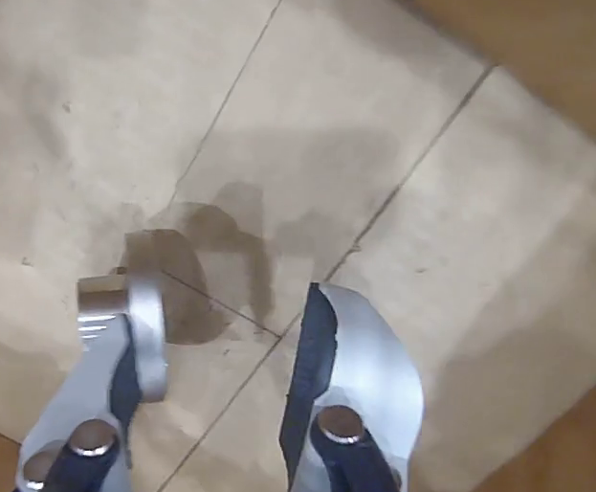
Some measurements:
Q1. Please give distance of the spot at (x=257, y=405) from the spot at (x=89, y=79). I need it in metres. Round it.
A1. 0.13 m

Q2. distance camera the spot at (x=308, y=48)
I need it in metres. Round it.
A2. 0.15 m

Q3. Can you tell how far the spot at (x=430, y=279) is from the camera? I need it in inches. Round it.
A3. 7 in

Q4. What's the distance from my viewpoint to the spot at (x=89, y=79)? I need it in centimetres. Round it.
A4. 14 cm

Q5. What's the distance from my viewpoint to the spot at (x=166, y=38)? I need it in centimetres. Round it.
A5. 14 cm

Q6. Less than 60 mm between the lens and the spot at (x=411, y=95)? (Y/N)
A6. N

